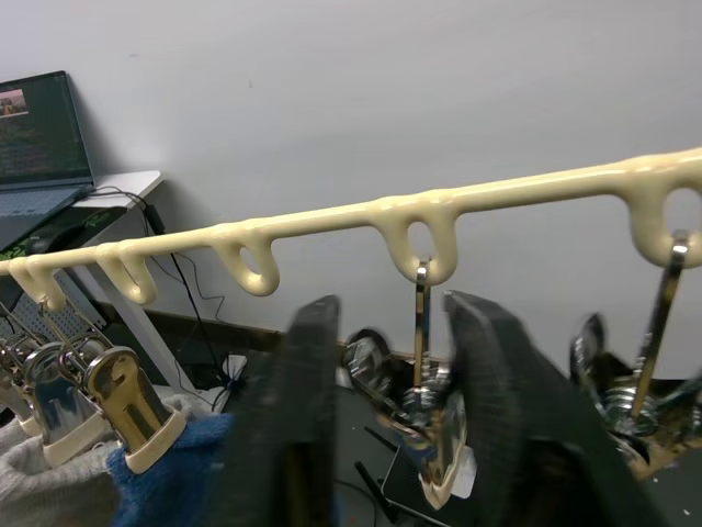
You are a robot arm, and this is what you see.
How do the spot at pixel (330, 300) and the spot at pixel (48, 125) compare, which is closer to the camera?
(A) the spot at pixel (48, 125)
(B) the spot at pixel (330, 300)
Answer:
(B) the spot at pixel (330, 300)
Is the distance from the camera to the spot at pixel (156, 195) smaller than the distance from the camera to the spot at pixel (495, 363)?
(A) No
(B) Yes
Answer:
(A) No
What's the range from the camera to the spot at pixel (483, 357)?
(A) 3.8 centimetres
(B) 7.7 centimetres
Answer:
(B) 7.7 centimetres
